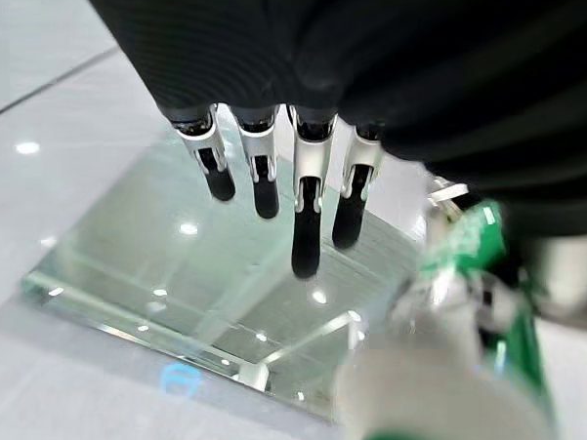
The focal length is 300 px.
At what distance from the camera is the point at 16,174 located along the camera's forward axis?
454mm

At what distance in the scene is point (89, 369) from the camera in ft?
1.249

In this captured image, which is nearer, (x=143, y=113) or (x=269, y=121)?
(x=269, y=121)

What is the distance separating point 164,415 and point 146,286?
183mm

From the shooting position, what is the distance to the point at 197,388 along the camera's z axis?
1.410ft

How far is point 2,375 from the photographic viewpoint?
33.6 centimetres

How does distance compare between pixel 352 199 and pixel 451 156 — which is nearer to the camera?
pixel 451 156

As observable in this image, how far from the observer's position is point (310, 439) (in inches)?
18.32

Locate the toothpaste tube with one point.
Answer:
[448,380]

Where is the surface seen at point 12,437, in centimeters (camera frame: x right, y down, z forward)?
(-30.3, 23.5, 31.1)

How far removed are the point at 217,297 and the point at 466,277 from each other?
412 mm

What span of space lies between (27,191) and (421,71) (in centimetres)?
56.2

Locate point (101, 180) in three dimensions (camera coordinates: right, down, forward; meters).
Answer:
(-0.320, -0.064, 0.519)

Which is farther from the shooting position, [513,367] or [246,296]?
[246,296]

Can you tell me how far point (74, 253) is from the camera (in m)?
0.442

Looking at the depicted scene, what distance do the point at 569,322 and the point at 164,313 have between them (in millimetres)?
469

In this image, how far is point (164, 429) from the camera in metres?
0.383

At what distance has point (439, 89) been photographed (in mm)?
72
